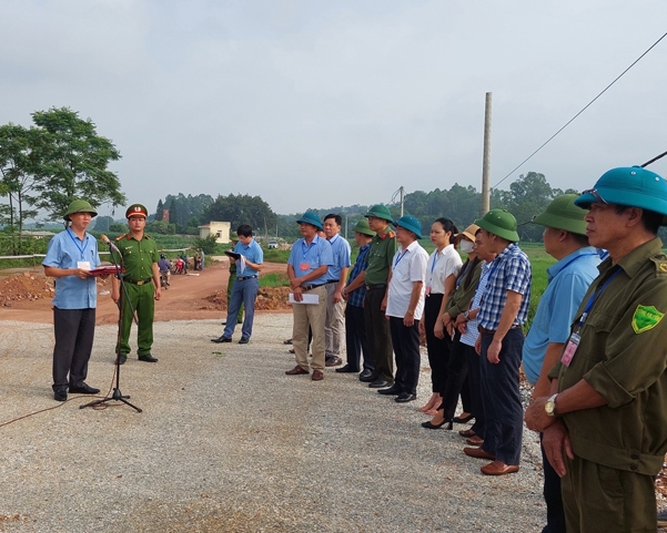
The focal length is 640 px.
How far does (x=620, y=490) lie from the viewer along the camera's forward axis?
2.16 metres

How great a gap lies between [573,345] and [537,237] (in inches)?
1413

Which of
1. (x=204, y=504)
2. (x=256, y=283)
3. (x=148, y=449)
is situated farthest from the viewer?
(x=256, y=283)

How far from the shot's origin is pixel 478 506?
400cm

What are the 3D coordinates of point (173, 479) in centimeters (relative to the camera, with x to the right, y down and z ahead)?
(-108, 145, 425)

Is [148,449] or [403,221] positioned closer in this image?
[148,449]

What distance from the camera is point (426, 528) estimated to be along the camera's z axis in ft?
12.0

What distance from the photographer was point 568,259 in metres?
3.28

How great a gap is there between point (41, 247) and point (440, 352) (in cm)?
3099

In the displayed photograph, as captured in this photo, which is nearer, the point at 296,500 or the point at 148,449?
the point at 296,500

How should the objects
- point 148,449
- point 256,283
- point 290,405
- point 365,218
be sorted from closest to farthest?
point 148,449, point 290,405, point 365,218, point 256,283

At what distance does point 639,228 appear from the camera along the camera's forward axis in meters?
2.31

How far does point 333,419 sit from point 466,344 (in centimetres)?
152

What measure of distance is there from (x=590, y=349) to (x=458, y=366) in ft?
10.7

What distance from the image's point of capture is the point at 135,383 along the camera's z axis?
705 centimetres

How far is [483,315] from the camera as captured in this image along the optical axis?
4.51 metres

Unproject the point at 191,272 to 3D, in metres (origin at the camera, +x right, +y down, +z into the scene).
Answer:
(-7.80, 0.31, 34.54)

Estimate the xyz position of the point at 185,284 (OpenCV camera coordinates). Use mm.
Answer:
(-6194, 752, 26389)

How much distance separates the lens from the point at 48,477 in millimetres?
4190

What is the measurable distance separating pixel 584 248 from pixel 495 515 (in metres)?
1.73

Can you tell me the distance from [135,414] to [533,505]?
355 cm

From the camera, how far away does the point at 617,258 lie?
2372mm

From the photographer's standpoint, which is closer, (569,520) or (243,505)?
(569,520)
